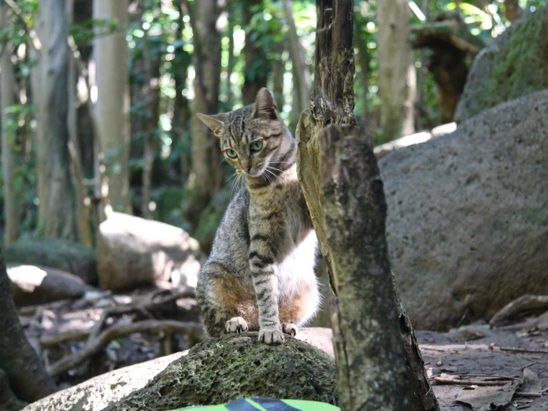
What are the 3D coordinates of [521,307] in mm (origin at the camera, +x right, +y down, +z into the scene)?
(2079, 856, 5032)

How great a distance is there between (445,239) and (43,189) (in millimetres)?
8401

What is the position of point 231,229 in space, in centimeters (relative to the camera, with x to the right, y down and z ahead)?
(-29, 16, 412)

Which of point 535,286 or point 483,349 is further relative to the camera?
point 535,286

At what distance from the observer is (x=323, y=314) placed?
18.4ft

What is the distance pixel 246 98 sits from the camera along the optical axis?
12450mm

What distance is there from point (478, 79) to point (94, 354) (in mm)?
5613

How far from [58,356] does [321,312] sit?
353 centimetres

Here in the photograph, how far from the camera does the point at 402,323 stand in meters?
2.51

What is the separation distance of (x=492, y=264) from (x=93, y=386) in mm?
3389

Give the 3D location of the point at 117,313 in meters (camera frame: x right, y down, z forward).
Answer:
(-1.93, 1.33, 7.48)

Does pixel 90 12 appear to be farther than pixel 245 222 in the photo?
Yes

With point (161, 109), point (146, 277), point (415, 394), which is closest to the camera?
point (415, 394)

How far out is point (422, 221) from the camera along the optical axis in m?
5.58

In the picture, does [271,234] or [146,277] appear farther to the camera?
[146,277]

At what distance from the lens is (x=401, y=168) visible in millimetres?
6183

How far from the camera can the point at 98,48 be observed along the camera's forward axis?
1033cm

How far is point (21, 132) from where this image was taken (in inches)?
580

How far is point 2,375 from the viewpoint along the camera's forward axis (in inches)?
187

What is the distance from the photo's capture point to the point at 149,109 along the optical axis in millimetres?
15124

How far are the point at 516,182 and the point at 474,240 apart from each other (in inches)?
26.8

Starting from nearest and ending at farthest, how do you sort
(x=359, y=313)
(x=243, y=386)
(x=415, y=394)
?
(x=359, y=313) < (x=415, y=394) < (x=243, y=386)

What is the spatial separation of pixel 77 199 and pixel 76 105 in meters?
2.34
